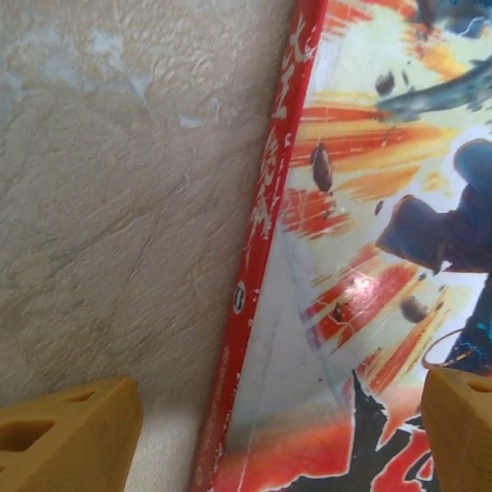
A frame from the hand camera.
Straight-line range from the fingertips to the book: 5 cm.
